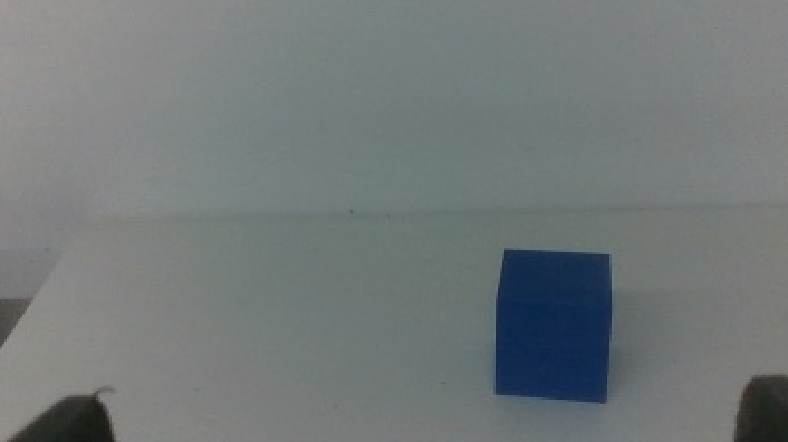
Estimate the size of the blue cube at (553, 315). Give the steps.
Actual span ≈ 6.7 cm
Edges: (549, 395), (557, 252)
Span in pixels = √((557 - 549)² + (395 - 252)²) = 143 px
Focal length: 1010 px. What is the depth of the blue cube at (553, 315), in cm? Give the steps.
Depth = focal length · actual span / span in pixels = 1010 · 6.7 / 143 = 47.3 cm
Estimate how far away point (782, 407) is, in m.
0.106
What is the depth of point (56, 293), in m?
0.572
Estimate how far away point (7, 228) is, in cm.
65.4
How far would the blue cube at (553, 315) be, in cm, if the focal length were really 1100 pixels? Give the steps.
Depth = focal length · actual span / span in pixels = 1100 · 6.7 / 143 = 51.5 cm
